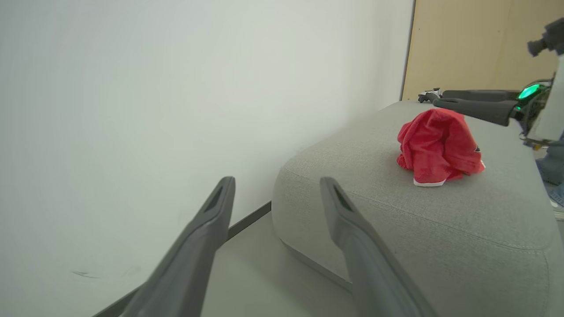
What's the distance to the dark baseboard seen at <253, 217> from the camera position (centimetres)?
92.0cm.
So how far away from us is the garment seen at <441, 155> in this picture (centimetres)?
It's 38.2cm away.
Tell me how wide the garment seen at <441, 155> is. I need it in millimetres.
Somewhere near 144mm.
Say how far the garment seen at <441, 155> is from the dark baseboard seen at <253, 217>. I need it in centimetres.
My estimate is 71.9cm.
